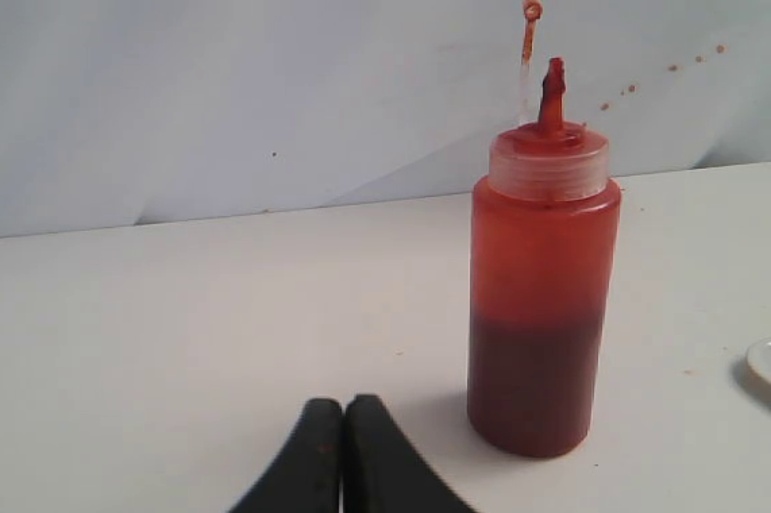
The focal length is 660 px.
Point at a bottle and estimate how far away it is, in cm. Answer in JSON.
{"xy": [547, 201], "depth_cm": 30.2}
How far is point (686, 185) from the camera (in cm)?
67.7
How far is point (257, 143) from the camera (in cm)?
66.4
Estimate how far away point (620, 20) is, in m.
0.654
